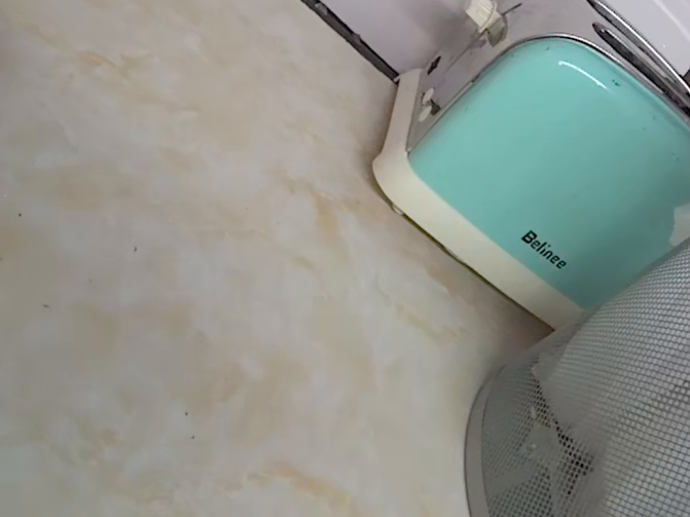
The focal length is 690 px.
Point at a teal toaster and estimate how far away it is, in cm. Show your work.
Pixel: (551, 142)
Edges: (447, 249), (649, 47)
Apparent size = sqrt((649 - 447)**2 + (249 - 47)**2) = 286 px
Real size ~ 21.1 cm
Distance from the camera = focal length * real size / apparent size = 690 * 21.1 / 286 = 50.9 cm
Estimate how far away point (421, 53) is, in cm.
66.5
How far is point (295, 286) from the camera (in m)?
0.439
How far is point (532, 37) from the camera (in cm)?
46.5
